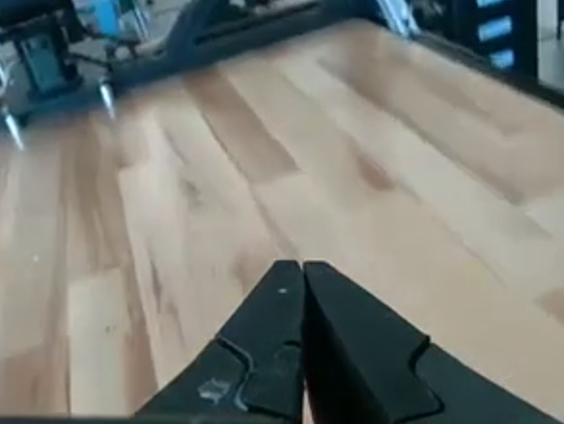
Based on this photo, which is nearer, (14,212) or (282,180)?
(282,180)

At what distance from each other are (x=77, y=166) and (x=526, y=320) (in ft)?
1.316

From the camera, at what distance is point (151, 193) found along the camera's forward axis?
481 millimetres

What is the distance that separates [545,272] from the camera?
325 mm

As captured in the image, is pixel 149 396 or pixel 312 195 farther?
pixel 312 195

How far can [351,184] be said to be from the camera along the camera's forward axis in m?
0.436

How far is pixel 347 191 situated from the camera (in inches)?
16.80

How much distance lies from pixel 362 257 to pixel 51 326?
0.621ft

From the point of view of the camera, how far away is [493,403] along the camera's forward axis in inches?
2.47

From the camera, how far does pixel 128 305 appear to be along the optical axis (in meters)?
0.369

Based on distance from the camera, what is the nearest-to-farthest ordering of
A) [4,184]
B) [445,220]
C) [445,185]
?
[445,220]
[445,185]
[4,184]

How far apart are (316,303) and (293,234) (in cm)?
30.9

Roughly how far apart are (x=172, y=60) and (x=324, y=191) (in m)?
0.359

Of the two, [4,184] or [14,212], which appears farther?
[4,184]

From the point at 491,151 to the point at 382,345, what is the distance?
0.386 m

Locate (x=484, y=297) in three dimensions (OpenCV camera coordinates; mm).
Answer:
(101, 43, 319)

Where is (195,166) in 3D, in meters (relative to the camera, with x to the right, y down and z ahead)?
(-0.071, -0.037, 0.504)

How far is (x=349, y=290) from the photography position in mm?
93

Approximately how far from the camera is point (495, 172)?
1.351ft

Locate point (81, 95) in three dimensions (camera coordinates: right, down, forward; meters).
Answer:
(-0.225, -0.131, 0.685)

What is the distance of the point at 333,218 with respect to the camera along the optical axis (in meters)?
0.404

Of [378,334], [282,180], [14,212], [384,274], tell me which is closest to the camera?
[378,334]

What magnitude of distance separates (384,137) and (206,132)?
0.546 ft
